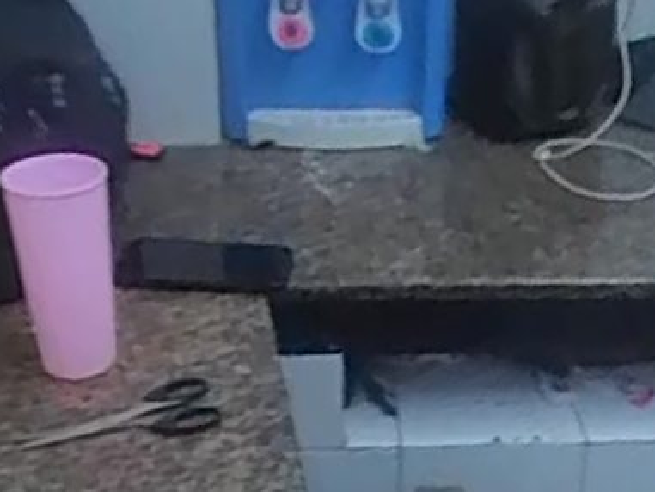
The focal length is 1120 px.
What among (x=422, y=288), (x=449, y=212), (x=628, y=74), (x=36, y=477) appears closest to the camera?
(x=36, y=477)

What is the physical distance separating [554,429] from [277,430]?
429 mm

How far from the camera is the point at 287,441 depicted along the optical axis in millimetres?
878

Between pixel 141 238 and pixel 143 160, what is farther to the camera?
pixel 143 160

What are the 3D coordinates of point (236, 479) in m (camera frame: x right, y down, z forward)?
(-0.066, 0.169, 0.821)

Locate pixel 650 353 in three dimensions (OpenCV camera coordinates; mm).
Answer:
(349, 116, 1187)

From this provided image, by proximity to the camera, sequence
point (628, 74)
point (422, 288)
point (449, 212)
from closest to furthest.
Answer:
point (422, 288), point (449, 212), point (628, 74)

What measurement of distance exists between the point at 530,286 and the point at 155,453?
1.365ft

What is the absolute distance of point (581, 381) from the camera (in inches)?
48.53

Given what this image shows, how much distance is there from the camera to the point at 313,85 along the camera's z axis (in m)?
1.323

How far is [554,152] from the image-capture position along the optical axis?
1307 mm

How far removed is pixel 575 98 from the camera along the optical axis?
4.485 feet

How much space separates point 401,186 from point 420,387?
0.224 m

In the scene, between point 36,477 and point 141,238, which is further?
point 141,238

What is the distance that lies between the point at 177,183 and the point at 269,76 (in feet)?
0.540

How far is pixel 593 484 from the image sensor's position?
3.970 feet

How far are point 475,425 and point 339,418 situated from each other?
0.149 m

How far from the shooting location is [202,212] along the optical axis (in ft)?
3.954

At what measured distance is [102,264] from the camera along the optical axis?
3.104ft

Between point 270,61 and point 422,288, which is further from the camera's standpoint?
point 270,61

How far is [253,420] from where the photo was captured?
88.3 centimetres

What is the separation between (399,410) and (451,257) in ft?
0.655

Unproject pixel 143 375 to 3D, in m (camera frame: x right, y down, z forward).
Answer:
(-0.150, 0.107, 0.939)
